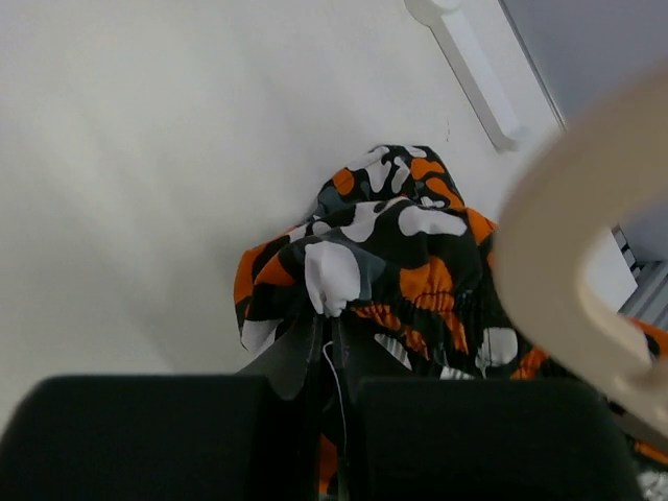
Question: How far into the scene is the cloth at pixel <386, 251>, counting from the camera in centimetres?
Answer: 12.3

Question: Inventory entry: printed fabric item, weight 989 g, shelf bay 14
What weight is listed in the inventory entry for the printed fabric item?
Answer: 989 g

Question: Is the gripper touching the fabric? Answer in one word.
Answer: Yes

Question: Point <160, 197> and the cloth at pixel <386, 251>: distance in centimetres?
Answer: 22.7

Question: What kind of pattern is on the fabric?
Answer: irregular camouflage-like blotches

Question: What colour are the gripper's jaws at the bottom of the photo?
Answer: The gripper's jaws are black.

